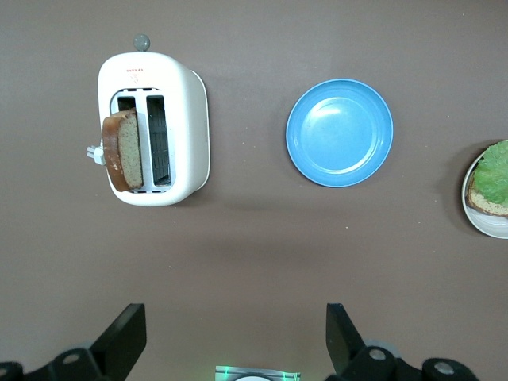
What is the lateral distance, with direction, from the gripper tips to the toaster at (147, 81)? left 14.2cm
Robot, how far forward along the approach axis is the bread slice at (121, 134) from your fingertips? 23.3cm
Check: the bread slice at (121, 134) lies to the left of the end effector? yes
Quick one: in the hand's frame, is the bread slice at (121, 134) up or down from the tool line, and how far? up 11.7cm
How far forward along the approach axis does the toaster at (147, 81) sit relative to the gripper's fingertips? 27.8cm
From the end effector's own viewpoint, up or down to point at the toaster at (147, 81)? up
